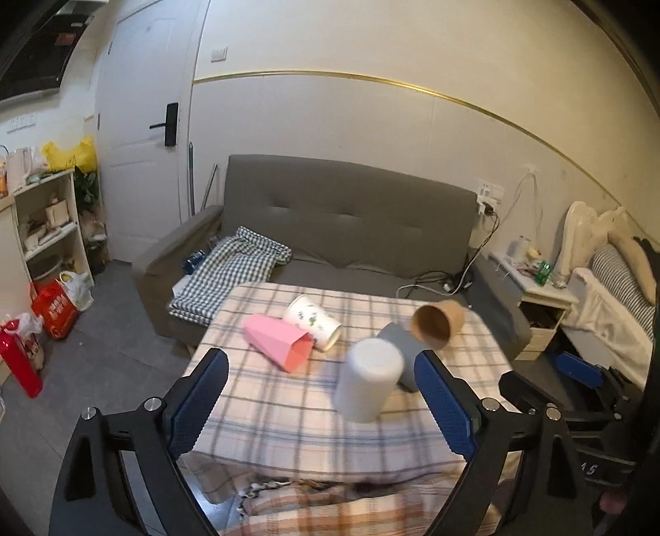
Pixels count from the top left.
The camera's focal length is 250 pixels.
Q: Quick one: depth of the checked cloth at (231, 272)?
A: 34.4 inches.
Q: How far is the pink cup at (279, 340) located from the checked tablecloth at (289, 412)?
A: 4.0 inches.
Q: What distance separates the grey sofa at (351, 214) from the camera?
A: 40.9 inches.
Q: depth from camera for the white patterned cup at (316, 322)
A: 15.3 inches.
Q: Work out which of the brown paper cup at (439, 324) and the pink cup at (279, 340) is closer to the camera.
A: The pink cup.
